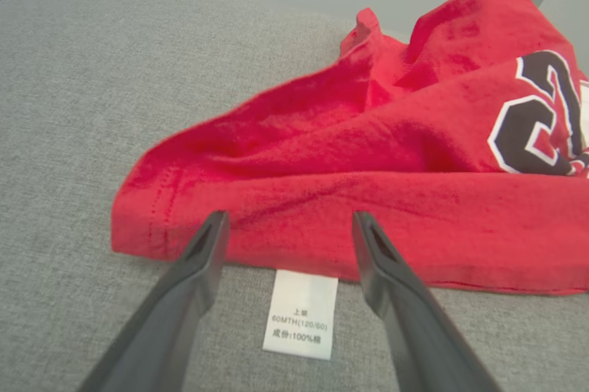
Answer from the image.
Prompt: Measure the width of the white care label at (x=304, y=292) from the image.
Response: 0.026 metres.

